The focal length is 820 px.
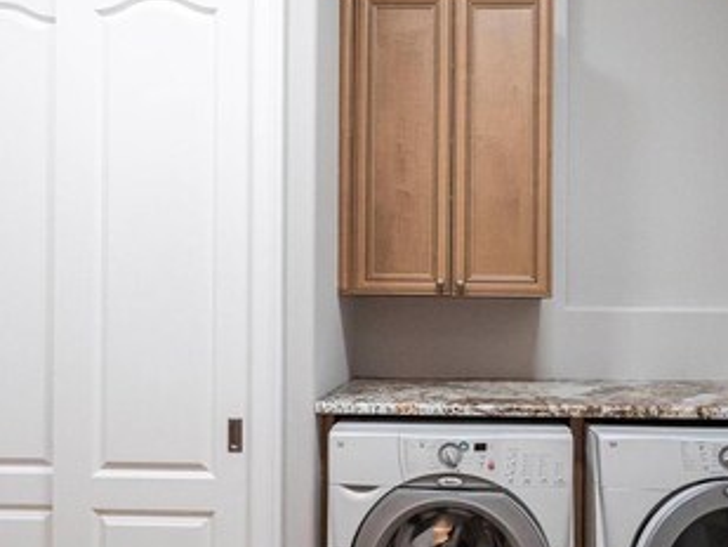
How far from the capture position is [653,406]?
2126mm

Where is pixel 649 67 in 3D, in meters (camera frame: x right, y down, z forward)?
(1.03, -0.74, 2.90)

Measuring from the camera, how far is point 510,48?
2540mm

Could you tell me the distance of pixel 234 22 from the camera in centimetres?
233

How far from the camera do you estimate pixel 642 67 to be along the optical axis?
2.90m

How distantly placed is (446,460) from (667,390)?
0.87 meters

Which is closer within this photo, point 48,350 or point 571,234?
point 48,350

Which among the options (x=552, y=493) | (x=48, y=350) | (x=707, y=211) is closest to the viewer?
(x=552, y=493)

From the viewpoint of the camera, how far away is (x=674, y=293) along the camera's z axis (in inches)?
112

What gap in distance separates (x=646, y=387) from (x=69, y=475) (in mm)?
1753

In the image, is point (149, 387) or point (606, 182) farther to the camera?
point (606, 182)

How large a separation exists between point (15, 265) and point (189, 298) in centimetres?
53

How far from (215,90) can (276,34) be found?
0.23 meters

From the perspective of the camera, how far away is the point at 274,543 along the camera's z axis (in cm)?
220

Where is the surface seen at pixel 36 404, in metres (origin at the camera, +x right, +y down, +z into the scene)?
(-0.93, 0.38, 2.40)

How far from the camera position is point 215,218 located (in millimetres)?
2310

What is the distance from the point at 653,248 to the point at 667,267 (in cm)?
8

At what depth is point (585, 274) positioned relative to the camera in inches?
114

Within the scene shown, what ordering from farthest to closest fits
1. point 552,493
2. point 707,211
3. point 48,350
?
point 707,211 → point 48,350 → point 552,493

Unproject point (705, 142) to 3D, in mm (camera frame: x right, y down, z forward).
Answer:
(1230, -470, 2874)

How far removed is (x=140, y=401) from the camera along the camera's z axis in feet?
7.59

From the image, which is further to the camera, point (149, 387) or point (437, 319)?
point (437, 319)

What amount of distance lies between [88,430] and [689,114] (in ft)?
7.37
